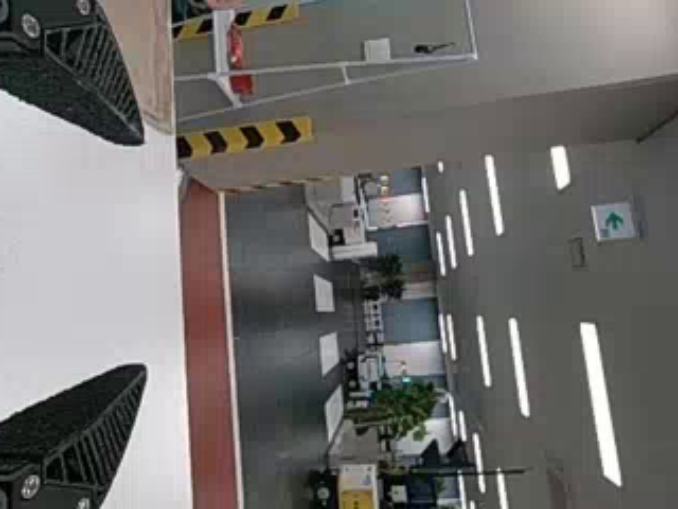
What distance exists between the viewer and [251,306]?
148.16 inches

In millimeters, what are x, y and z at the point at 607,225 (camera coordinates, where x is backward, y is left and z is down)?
(-2915, -1674, -178)

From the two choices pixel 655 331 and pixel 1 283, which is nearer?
pixel 1 283

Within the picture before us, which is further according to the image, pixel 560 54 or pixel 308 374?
pixel 308 374

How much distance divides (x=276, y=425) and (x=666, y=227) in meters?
3.28

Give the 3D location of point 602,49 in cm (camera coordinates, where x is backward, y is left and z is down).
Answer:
(-211.1, -119.8, -93.1)

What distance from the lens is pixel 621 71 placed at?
2.09m

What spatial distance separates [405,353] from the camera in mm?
11102

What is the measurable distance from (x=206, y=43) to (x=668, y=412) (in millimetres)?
3437

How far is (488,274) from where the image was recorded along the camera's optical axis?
7.54 meters

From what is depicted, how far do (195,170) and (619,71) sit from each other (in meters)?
2.17

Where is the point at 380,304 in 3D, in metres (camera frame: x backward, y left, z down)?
(-11.192, -0.984, 1.208)

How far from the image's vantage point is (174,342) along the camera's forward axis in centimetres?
62.0

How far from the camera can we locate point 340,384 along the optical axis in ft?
27.27

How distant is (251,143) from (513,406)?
605.3cm

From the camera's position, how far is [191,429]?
244.5 centimetres

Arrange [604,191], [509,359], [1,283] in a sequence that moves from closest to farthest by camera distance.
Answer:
[1,283], [604,191], [509,359]

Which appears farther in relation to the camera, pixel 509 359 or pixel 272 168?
pixel 509 359

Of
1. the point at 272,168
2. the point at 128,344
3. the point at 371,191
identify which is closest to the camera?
the point at 128,344

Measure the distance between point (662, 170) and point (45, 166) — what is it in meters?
3.10

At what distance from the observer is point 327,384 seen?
6.98 meters

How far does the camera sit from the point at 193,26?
7.810 ft

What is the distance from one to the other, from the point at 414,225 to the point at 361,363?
3.72 m
